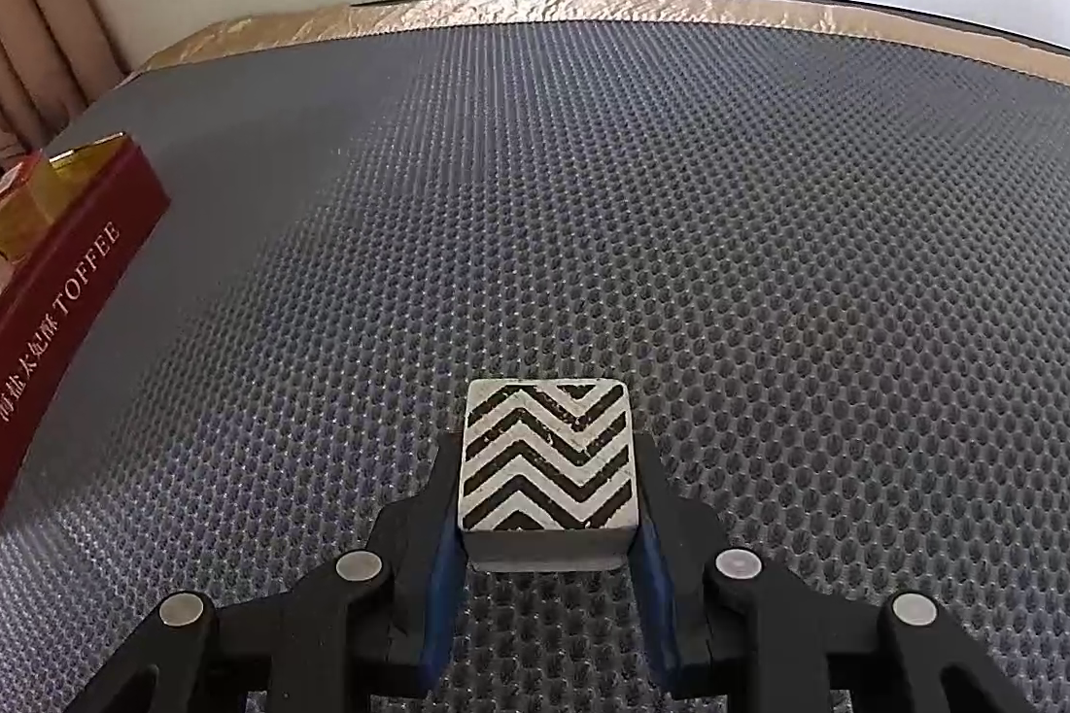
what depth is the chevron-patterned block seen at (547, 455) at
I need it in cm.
The camera is 10.0 cm from the chevron-patterned block seen at (547, 455).

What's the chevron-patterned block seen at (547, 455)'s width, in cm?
Maybe 3.0 cm.

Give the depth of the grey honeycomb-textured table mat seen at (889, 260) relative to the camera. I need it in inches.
Maybe 8.3 in.

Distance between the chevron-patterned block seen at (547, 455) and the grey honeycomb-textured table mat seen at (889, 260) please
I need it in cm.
That's roughly 18.0 cm.

